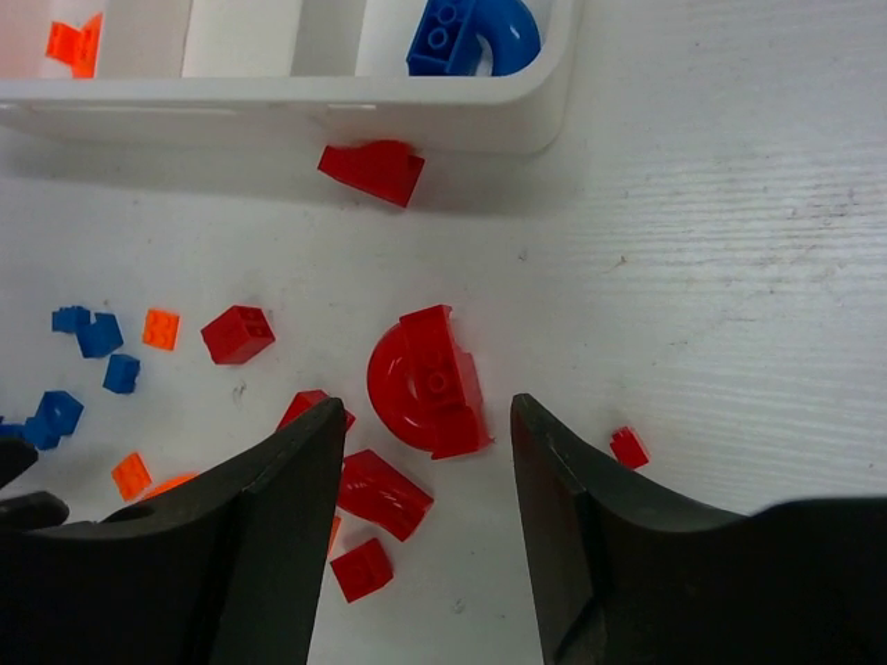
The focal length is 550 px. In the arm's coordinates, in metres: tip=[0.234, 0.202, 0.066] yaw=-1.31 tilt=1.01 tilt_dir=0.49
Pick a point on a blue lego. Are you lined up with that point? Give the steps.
Blue lego: pixel (125, 367)
Where the gripper would land if it went straight down: (460, 404)
Error right in the image ~ -0.160 m
Error up in the image ~ 0.016 m
Image right, in the arm's axes = (cos(yaw), sin(yaw)) = (cos(-1.31), sin(-1.31)) = (0.258, -0.966)
Image up, in the arm's axes = (-sin(yaw), cos(yaw)) = (0.966, 0.258)
Move = error right * image right + error up * image up = -0.160 * (0.258, -0.966) + 0.016 * (0.966, 0.258) = (-0.026, 0.159) m
New position = tip + move = (0.234, 0.202) + (-0.026, 0.159) = (0.208, 0.361) m
Length of the move = sqrt((-0.026)**2 + 0.159**2) = 0.161 m
Lined up (within 0.02 m)? 0.161 >= 0.02, so no
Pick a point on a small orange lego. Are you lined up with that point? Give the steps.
Small orange lego: pixel (161, 324)
Where the gripper would land if it went straight down: (460, 404)
Error right in the image ~ -0.142 m
Error up in the image ~ 0.034 m
Image right, in the arm's axes = (cos(yaw), sin(yaw)) = (cos(-1.31), sin(-1.31)) = (0.258, -0.966)
Image up, in the arm's axes = (-sin(yaw), cos(yaw)) = (0.966, 0.258)
Move = error right * image right + error up * image up = -0.142 * (0.258, -0.966) + 0.034 * (0.966, 0.258) = (-0.004, 0.146) m
New position = tip + move = (0.234, 0.202) + (-0.004, 0.146) = (0.230, 0.348) m
Length of the move = sqrt((-0.004)**2 + 0.146**2) = 0.146 m
Lined up (within 0.02 m)? 0.146 >= 0.02, so no
